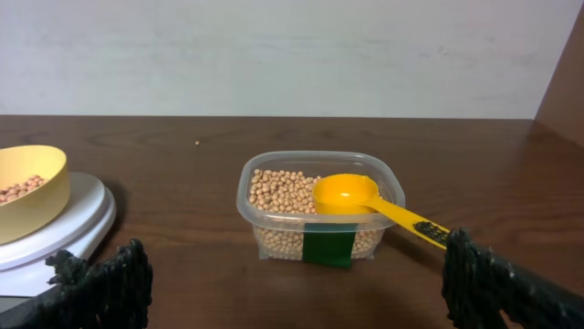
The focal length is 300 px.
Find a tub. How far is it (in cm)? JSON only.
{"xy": [283, 220], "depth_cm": 25.2}
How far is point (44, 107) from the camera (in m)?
0.595
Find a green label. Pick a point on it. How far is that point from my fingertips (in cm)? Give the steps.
Where the fingertips would meet: pixel (288, 271), depth ≈ 9.5 cm
Green label: pixel (328, 247), depth ≈ 27.7 cm
Forward = object depth - fingertip depth = 27.7 - 9.5 = 18.2 cm
Right of the fingertips ≈ 3.7 cm
Down from the fingertips ≈ 4.4 cm
Distance = sqrt(forward^2 + right^2 + down^2) = sqrt(18.2^2 + 3.7^2 + 4.4^2) = 19.1 cm
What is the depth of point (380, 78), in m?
0.578
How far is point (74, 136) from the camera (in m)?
0.530
